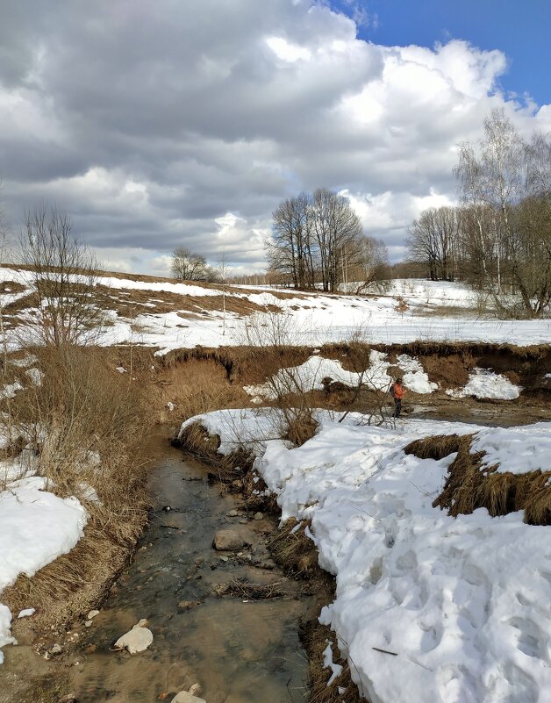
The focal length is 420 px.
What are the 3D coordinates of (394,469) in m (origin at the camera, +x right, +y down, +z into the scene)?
(1.78, 1.78, 6.37)

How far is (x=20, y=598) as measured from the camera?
197 inches

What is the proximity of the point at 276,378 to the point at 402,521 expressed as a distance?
5.69 metres

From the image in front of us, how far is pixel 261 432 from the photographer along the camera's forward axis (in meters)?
10.4

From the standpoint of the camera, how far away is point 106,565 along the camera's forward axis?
245 inches

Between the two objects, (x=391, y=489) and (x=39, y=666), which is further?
(x=391, y=489)

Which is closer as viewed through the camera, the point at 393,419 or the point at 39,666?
the point at 39,666

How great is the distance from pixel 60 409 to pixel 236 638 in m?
5.59

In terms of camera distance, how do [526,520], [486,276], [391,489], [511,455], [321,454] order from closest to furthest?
1. [526,520]
2. [511,455]
3. [391,489]
4. [321,454]
5. [486,276]

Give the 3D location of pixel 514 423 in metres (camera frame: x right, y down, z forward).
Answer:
(6.63, 2.00, 11.78)

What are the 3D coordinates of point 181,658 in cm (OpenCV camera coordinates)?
(-99, 324, 447)

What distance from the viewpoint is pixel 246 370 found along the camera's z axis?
1670cm

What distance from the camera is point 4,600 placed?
4.88 meters

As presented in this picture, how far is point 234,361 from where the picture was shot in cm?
1689

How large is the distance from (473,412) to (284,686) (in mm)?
11254

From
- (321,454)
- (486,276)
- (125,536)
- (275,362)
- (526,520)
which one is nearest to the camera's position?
(526,520)

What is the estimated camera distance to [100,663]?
4.45 metres

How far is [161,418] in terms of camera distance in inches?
586

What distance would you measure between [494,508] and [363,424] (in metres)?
7.09

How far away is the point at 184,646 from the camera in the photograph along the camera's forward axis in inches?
183

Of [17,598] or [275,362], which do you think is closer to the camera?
[17,598]

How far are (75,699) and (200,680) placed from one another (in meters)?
1.16

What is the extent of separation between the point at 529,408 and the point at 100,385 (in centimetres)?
1265
